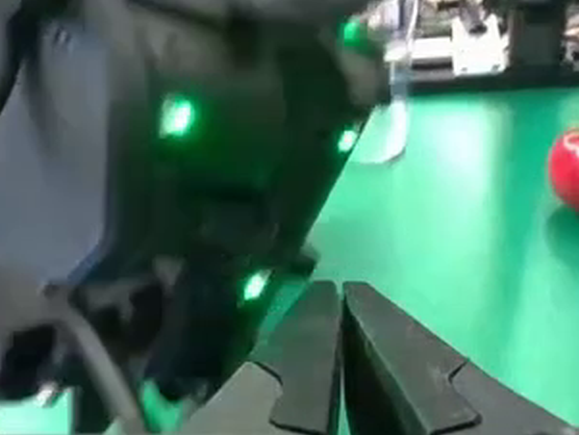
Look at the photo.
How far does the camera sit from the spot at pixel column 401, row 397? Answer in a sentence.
From the lens, the spot at pixel column 401, row 397 is about 6.9 cm away.

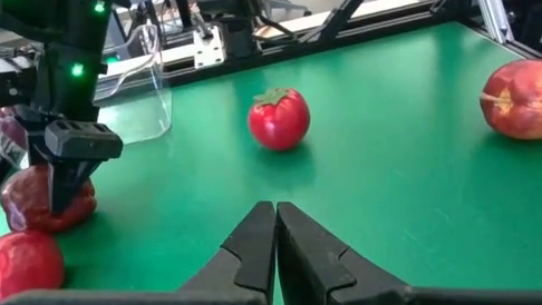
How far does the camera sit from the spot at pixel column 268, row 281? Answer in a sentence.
From the lens, the spot at pixel column 268, row 281 is about 6.2 cm away.

